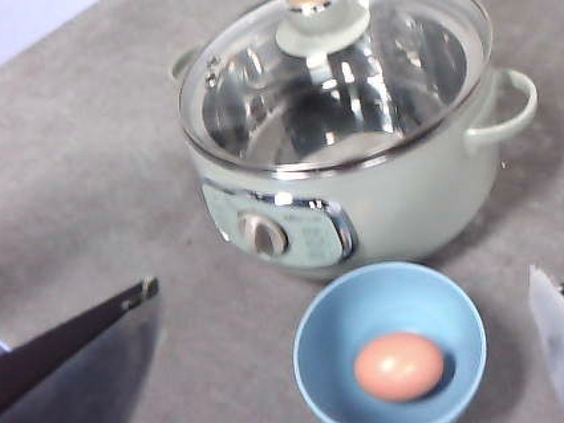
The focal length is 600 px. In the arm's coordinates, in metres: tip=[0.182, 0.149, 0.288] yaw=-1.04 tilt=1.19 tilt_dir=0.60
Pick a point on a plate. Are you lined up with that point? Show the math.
Plate: at (316, 354)
Spot straight below the gripper: below the image
Gap right in the image ~ -0.058 m
Gap up in the image ~ 0.129 m
Image right, in the arm's axes = (cos(yaw), sin(yaw)) = (cos(-1.04), sin(-1.04)) = (0.506, -0.862)
Image up, in the arm's axes = (-sin(yaw), cos(yaw)) = (0.862, 0.506)
Move = gap right * image right + gap up * image up = -0.058 * (0.506, -0.862) + 0.129 * (0.862, 0.506) = (0.082, 0.115) m
New position = tip + move = (0.182, 0.149) + (0.082, 0.115) = (0.264, 0.264) m
Distance to move = sqrt(0.082**2 + 0.115**2) = 0.141 m
Lined up (within 0.02 m)? 0.141 >= 0.02, so no
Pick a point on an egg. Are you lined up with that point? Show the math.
Egg: at (398, 365)
Spot straight below the gripper: below the image
Gap right in the image ~ -0.003 m
Gap up in the image ~ 0.115 m
Image right, in the arm's axes = (cos(yaw), sin(yaw)) = (cos(-1.04), sin(-1.04)) = (0.506, -0.862)
Image up, in the arm's axes = (-sin(yaw), cos(yaw)) = (0.862, 0.506)
Move = gap right * image right + gap up * image up = -0.003 * (0.506, -0.862) + 0.115 * (0.862, 0.506) = (0.098, 0.061) m
New position = tip + move = (0.182, 0.149) + (0.098, 0.061) = (0.280, 0.210) m
Distance to move = sqrt(0.098**2 + 0.061**2) = 0.115 m
Lined up (within 0.02 m)? 0.115 >= 0.02, so no
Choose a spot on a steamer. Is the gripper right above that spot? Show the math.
Steamer: at (409, 181)
Spot straight below the gripper: below the image
Gap right in the image ~ 0.014 m
Gap up in the image ~ 0.204 m
Image right, in the arm's axes = (cos(yaw), sin(yaw)) = (cos(-1.04), sin(-1.04)) = (0.506, -0.862)
Image up, in the arm's axes = (-sin(yaw), cos(yaw)) = (0.862, 0.506)
Move = gap right * image right + gap up * image up = 0.014 * (0.506, -0.862) + 0.204 * (0.862, 0.506) = (0.183, 0.091) m
New position = tip + move = (0.182, 0.149) + (0.183, 0.091) = (0.365, 0.240) m
Distance to move = sqrt(0.183**2 + 0.091**2) = 0.204 m
Lined up (within 0.02 m)? 0.204 >= 0.02, so no
